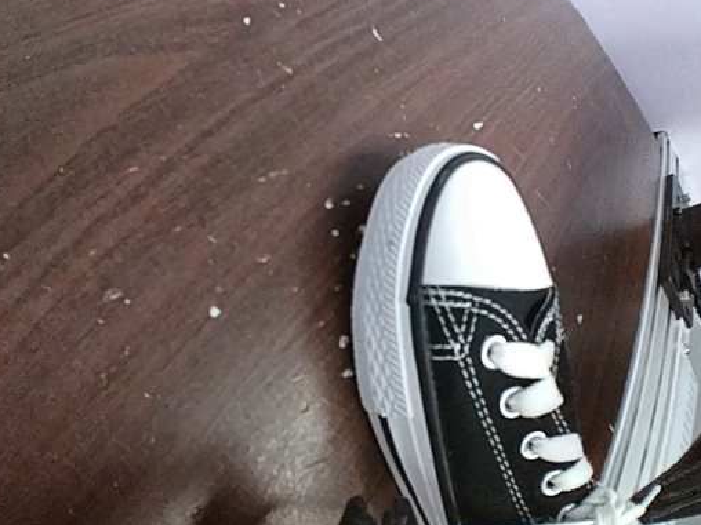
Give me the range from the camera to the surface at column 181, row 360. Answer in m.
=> That's 0.113 m.
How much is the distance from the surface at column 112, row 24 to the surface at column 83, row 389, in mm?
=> Best guess: 111 mm.
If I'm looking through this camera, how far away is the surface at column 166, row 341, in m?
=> I'd say 0.112 m.
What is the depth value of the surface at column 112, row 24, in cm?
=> That's 12.4 cm.
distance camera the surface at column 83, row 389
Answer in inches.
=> That's 3.8 in.
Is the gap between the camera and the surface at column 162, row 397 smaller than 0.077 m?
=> No
